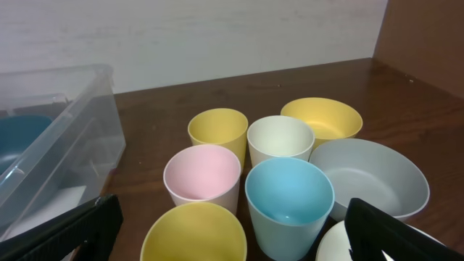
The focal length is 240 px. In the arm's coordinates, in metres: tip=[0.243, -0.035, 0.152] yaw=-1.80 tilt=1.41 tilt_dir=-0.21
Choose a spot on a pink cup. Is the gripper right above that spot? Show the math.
Pink cup: pixel (204, 169)
Where the gripper would land: below the image
Error right in the image ≈ -0.044 m
Error up in the image ≈ 0.144 m
Image right, in the arm's axes = (cos(yaw), sin(yaw)) = (cos(-1.80), sin(-1.80)) = (-0.227, -0.974)
Image up, in the arm's axes = (-sin(yaw), cos(yaw)) = (0.974, -0.227)
Move = error right * image right + error up * image up = -0.044 * (-0.227, -0.974) + 0.144 * (0.974, -0.227) = (0.150, 0.010) m
Goal = tip + move = (0.243, -0.035) + (0.150, 0.010) = (0.393, -0.025) m
Distance to move = sqrt(0.150^2 + 0.010^2) = 0.150 m
Lined up (within 0.02 m)? 0.150 >= 0.02, so no
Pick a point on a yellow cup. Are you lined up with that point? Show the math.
Yellow cup: pixel (197, 233)
Where the gripper would land: below the image
Error right in the image ≈ -0.042 m
Error up in the image ≈ 0.064 m
Image right, in the arm's axes = (cos(yaw), sin(yaw)) = (cos(-1.80), sin(-1.80)) = (-0.227, -0.974)
Image up, in the arm's axes = (-sin(yaw), cos(yaw)) = (0.974, -0.227)
Move = error right * image right + error up * image up = -0.042 * (-0.227, -0.974) + 0.064 * (0.974, -0.227) = (0.072, 0.026) m
Goal = tip + move = (0.243, -0.035) + (0.072, 0.026) = (0.315, -0.009) m
Distance to move = sqrt(0.072^2 + 0.026^2) = 0.077 m
Lined up (within 0.02 m)? 0.077 >= 0.02, so no
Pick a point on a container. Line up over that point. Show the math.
Container: pixel (54, 177)
Where the gripper would land: below the image
Error right in the image ≈ -0.181 m
Error up in the image ≈ 0.102 m
Image right, in the arm's axes = (cos(yaw), sin(yaw)) = (cos(-1.80), sin(-1.80)) = (-0.227, -0.974)
Image up, in the arm's axes = (-sin(yaw), cos(yaw)) = (0.974, -0.227)
Move = error right * image right + error up * image up = -0.181 * (-0.227, -0.974) + 0.102 * (0.974, -0.227) = (0.140, 0.153) m
Goal = tip + move = (0.243, -0.035) + (0.140, 0.153) = (0.383, 0.118) m
Distance to move = sqrt(0.140^2 + 0.153^2) = 0.207 m
Lined up before the move (within 0.02 m)? 0.207 >= 0.02, so no
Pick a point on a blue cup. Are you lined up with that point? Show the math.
Blue cup: pixel (288, 188)
Where the gripper would land: below the image
Error right in the image ≈ 0.049 m
Error up in the image ≈ 0.115 m
Image right, in the arm's axes = (cos(yaw), sin(yaw)) = (cos(-1.80), sin(-1.80)) = (-0.227, -0.974)
Image up, in the arm's axes = (-sin(yaw), cos(yaw)) = (0.974, -0.227)
Move = error right * image right + error up * image up = 0.049 * (-0.227, -0.974) + 0.115 * (0.974, -0.227) = (0.101, -0.074) m
Goal = tip + move = (0.243, -0.035) + (0.101, -0.074) = (0.344, -0.109) m
Distance to move = sqrt(0.101^2 + (-0.074)^2) = 0.125 m
Lined up (within 0.02 m)? 0.125 >= 0.02, so no
